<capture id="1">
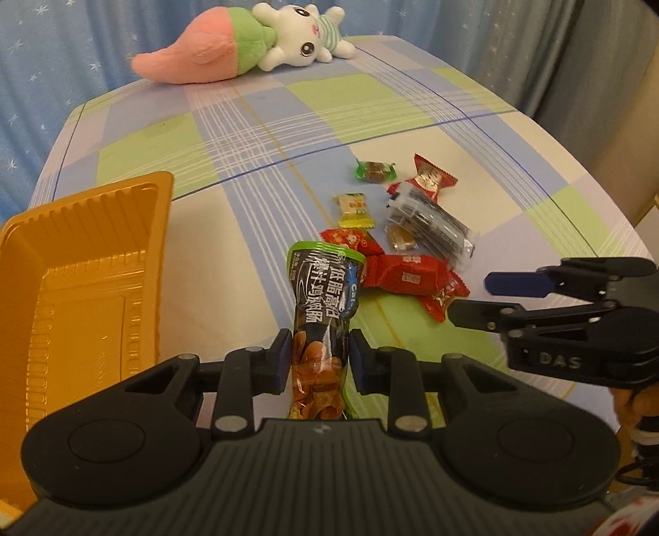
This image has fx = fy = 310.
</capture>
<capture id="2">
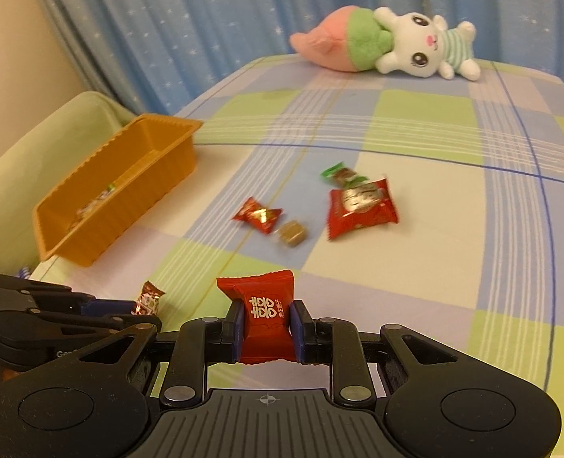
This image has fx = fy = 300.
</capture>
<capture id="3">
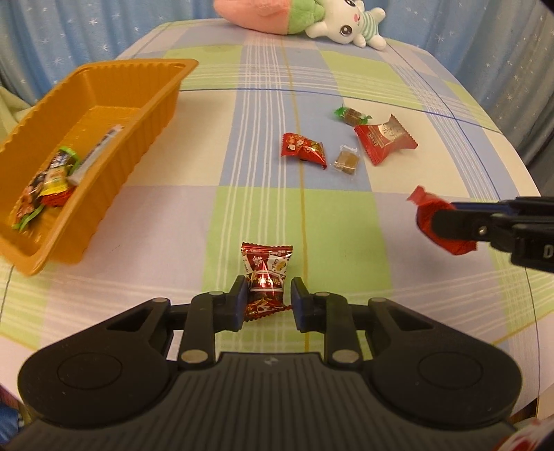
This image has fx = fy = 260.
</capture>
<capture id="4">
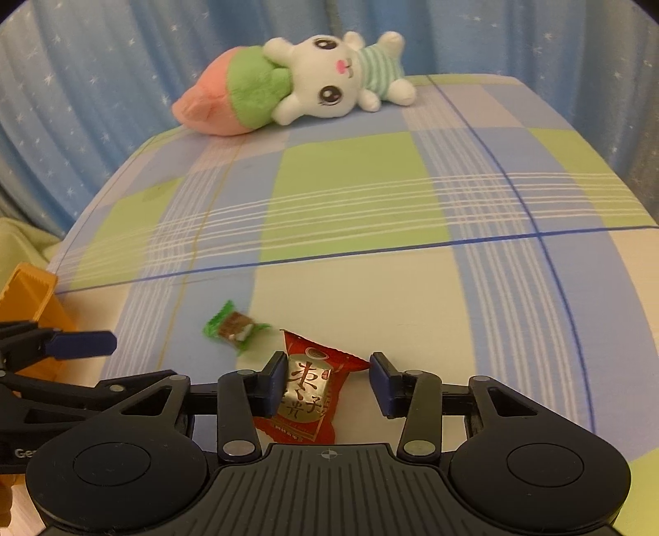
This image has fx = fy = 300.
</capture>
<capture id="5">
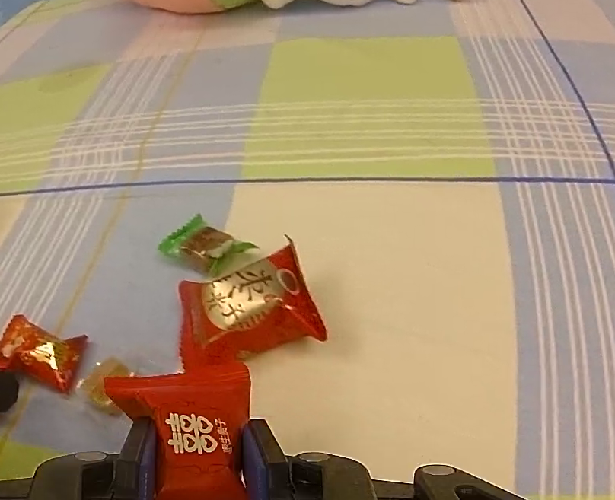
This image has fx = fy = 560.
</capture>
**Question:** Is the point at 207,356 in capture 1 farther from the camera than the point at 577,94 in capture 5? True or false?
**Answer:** False

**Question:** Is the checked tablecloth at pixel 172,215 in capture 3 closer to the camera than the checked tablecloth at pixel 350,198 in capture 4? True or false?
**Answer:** True

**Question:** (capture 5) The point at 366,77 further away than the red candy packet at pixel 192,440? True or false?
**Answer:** True

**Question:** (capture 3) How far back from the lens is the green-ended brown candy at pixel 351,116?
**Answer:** 28.4 cm

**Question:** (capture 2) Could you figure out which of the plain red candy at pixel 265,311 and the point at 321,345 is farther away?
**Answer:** The plain red candy at pixel 265,311

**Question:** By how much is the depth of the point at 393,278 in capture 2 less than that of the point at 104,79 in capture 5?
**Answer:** 23.2 cm

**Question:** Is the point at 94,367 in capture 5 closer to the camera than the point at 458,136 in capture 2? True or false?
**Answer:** True

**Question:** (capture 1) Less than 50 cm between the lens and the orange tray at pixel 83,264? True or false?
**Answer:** True

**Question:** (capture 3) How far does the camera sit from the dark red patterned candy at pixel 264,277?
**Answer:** 15.5 cm

